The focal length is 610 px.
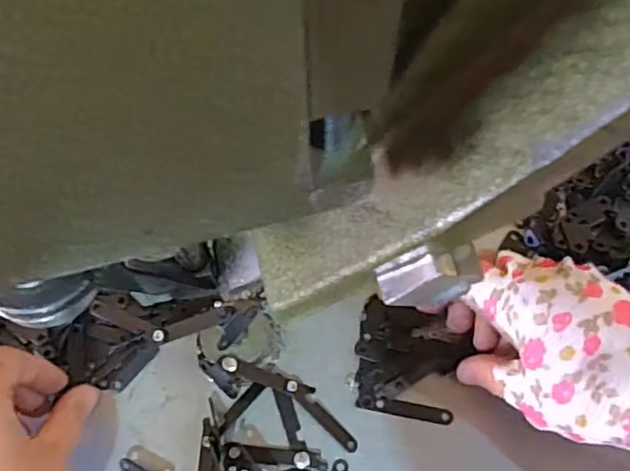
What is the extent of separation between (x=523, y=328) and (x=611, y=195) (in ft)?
0.514

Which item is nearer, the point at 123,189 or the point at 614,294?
the point at 123,189

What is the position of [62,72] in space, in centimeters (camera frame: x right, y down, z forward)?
(-3.1, -2.0, 7.5)

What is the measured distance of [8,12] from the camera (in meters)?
0.064

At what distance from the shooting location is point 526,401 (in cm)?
28.7

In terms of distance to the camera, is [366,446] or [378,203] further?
[366,446]

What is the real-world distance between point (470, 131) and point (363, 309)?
0.234 meters

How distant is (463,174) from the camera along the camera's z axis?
0.452 ft

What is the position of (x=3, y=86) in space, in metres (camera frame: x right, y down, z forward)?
(-0.038, -0.018, 0.074)

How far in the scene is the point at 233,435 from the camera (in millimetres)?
337

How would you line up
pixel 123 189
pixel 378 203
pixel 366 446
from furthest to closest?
pixel 366 446 → pixel 378 203 → pixel 123 189

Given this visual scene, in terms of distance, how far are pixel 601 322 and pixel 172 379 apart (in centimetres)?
22.8

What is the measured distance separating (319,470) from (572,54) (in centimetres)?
27.2

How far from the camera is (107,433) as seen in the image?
34.0 centimetres

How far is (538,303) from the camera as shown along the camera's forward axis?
273 mm

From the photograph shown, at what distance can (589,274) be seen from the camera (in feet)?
0.948

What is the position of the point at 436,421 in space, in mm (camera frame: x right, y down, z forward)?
(68, 104, 340)

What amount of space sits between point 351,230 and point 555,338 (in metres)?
0.145

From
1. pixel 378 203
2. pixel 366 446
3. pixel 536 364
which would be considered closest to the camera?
pixel 378 203

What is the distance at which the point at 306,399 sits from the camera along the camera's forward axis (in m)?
0.343

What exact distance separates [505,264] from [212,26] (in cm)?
25.4

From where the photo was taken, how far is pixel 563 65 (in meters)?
0.120
